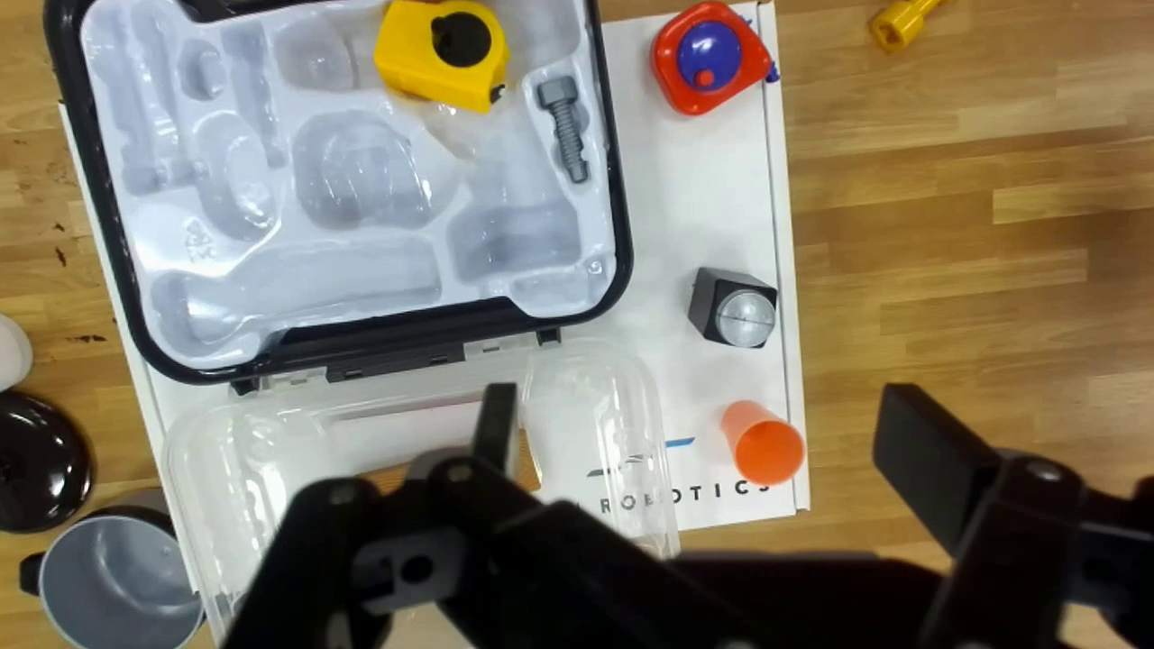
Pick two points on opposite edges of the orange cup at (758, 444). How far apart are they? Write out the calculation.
Actual span ~ 3.9 cm
Opposite edges: (740, 473), (777, 417)
Span in pixels = sqrt((777 - 740)**2 + (473 - 417)**2) = 67 px
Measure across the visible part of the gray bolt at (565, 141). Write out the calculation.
Actual span ~ 5.1 cm
Opposite edges: (555, 78), (571, 179)
Span in pixels = sqrt((571 - 555)**2 + (179 - 78)**2) = 102 px
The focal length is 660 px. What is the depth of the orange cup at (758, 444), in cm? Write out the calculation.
Depth = focal length * actual span / span in pixels = 660 * 3.9 / 67 = 38.4 cm
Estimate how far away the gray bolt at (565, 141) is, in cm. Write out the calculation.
Depth = focal length * actual span / span in pixels = 660 * 5.1 / 102 = 33.0 cm
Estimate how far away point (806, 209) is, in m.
0.52
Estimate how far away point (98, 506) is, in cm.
54.3
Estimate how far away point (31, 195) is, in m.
0.50
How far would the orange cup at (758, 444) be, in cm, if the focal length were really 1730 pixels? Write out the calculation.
Depth = focal length * actual span / span in pixels = 1730 * 3.9 / 67 = 100.7 cm
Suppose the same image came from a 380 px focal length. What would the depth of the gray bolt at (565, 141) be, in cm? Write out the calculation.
Depth = focal length * actual span / span in pixels = 380 * 5.1 / 102 = 19.0 cm
